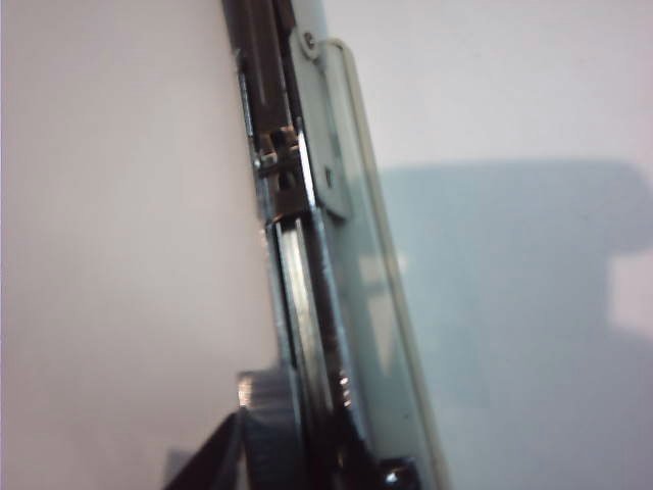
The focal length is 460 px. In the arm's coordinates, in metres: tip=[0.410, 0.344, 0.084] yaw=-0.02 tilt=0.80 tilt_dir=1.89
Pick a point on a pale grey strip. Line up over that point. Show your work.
Pale grey strip: pixel (294, 300)
Where the gripper would land: (289, 424)
Offset right in the picture ≈ -0.004 m
Offset up in the picture ≈ 0.026 m
Picture right, in the arm's axes = (cos(yaw), sin(yaw)) = (cos(-0.02), sin(-0.02)) = (1.000, -0.020)
Picture up, in the arm's axes = (-sin(yaw), cos(yaw)) = (0.020, 1.000)
Move = offset right × picture right + offset up × picture up = -0.004 × (1.000, -0.020) + 0.026 × (0.020, 1.000) = (-0.003, 0.026) m
Target = tip + move = (0.410, 0.344) + (-0.003, 0.026) = (0.407, 0.370) m
Length of the move = √((-0.003)² + 0.026²) = 0.026 m
Already lined up (within 0.02 m)? 0.026 ≥ 0.02, so no
